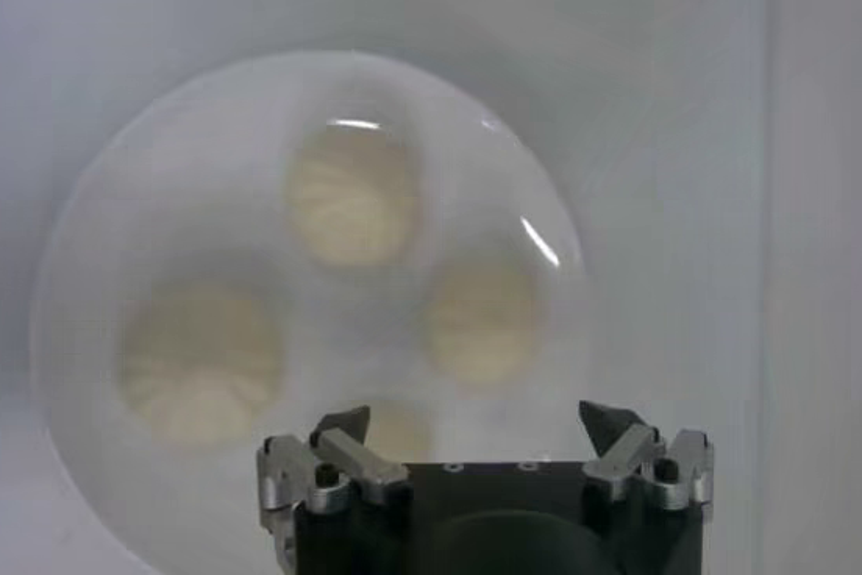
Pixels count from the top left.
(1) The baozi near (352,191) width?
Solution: 7.9 cm
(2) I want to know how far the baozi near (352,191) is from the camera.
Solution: 30.6 cm
